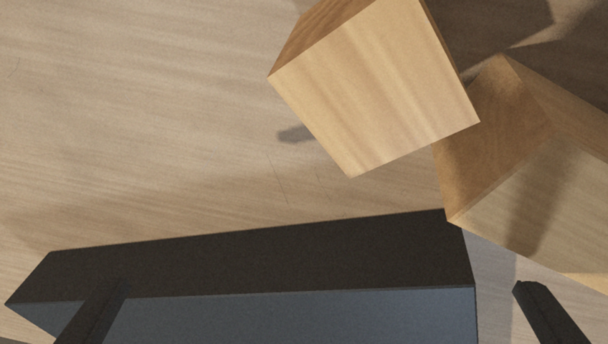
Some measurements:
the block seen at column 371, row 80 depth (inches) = 2.8
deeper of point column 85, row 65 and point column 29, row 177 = point column 29, row 177
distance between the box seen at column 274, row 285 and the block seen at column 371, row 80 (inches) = 4.2
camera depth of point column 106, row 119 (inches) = 5.9
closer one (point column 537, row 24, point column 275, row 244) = point column 537, row 24
